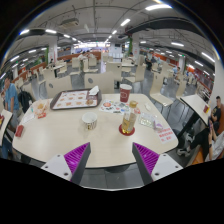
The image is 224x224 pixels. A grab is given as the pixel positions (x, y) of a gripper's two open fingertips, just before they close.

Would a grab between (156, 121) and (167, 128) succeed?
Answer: No

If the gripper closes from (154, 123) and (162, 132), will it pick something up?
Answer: No

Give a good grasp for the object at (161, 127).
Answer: [[152, 122], [163, 129]]

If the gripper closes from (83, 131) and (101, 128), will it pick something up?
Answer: No

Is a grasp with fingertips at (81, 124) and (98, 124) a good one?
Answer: Yes

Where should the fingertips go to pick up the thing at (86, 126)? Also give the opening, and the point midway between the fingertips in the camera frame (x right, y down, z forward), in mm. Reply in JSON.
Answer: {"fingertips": [[82, 123], [98, 120]], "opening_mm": 90, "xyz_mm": [-120, 59, 465]}

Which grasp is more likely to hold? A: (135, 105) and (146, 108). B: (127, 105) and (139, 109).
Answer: B

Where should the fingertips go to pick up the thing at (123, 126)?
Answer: [[124, 109], [139, 107]]

